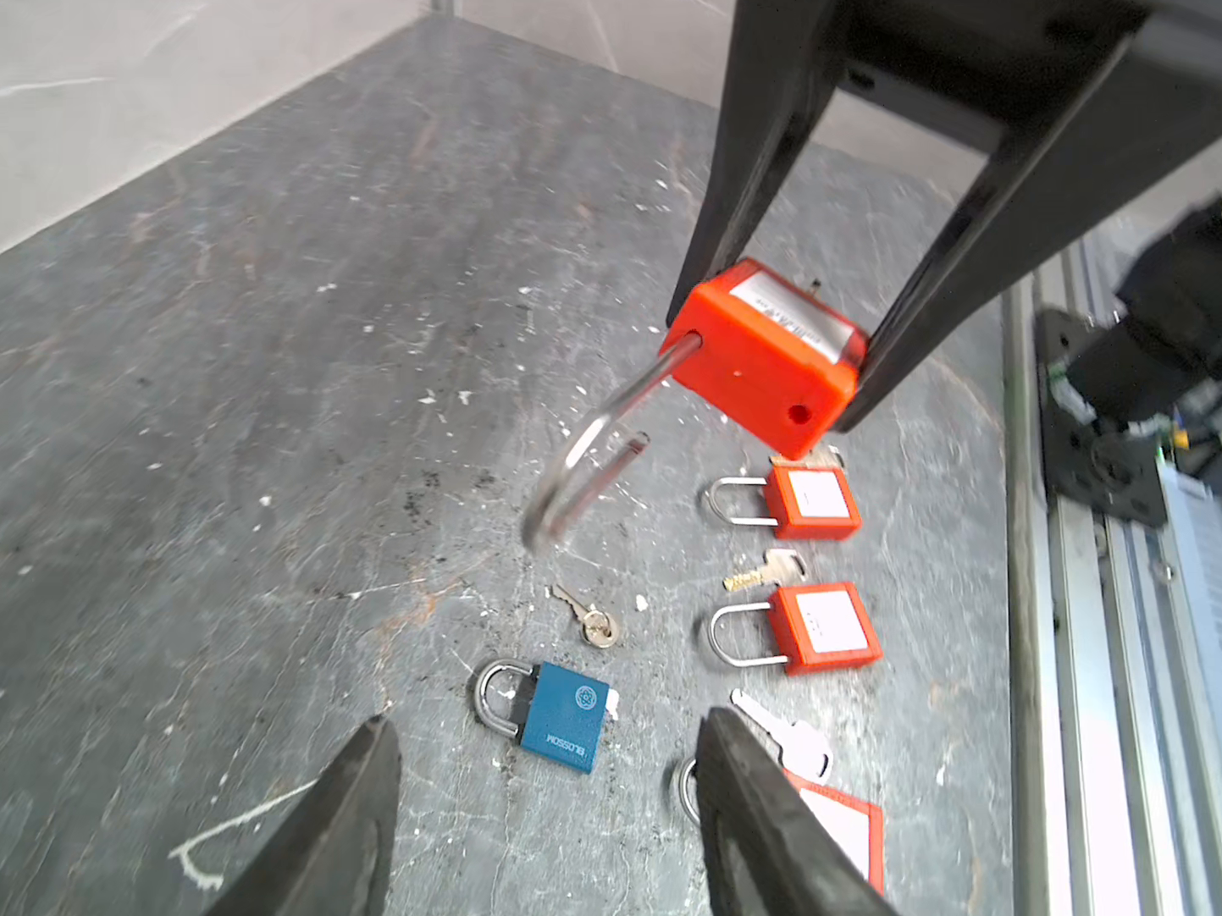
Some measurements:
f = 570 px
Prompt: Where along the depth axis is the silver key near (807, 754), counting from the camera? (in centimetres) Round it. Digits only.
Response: 28

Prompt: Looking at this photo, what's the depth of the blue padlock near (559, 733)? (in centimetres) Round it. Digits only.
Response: 26

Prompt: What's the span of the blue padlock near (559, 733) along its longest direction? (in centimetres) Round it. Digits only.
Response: 6

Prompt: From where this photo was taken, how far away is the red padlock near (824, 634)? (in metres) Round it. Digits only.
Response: 0.29

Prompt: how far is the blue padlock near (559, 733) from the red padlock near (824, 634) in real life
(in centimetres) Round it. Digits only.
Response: 14

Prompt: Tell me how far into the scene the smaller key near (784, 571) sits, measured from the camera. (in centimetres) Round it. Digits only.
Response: 33

